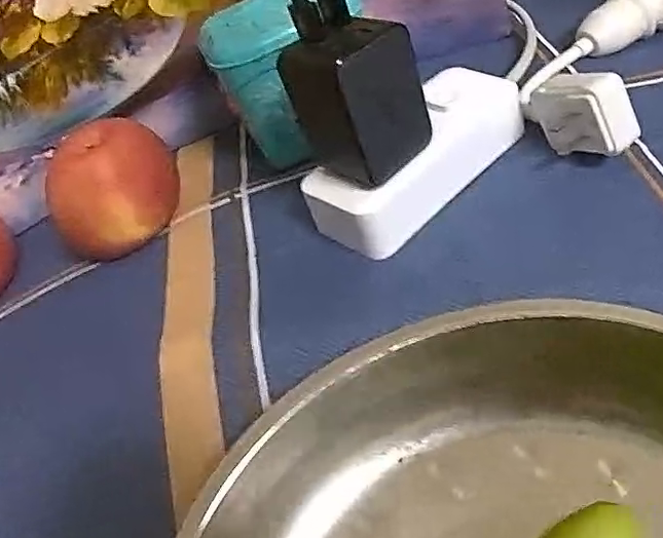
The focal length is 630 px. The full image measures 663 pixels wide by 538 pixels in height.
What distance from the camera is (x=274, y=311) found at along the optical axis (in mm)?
279

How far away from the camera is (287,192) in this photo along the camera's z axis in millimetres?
342

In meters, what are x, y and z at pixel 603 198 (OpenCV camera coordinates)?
(0.124, -0.037, 0.274)

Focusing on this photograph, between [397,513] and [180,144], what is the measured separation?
0.307m

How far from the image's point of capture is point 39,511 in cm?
25.2

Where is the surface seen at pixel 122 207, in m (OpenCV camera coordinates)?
(-0.112, -0.037, 0.328)

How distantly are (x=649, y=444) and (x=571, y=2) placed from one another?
14.48 inches

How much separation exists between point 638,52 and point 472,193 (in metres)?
0.173

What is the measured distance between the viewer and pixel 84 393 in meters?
0.289

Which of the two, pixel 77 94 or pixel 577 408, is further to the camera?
pixel 77 94

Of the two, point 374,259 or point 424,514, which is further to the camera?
point 374,259

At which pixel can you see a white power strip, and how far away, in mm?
(427,176), 285 mm

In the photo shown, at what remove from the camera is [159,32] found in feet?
1.238

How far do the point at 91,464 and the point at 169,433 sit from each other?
0.043 meters

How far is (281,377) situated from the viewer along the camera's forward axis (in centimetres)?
25.1

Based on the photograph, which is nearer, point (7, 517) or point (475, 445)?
point (475, 445)

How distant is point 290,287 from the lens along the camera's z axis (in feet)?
0.948

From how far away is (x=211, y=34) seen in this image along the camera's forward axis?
0.330 m
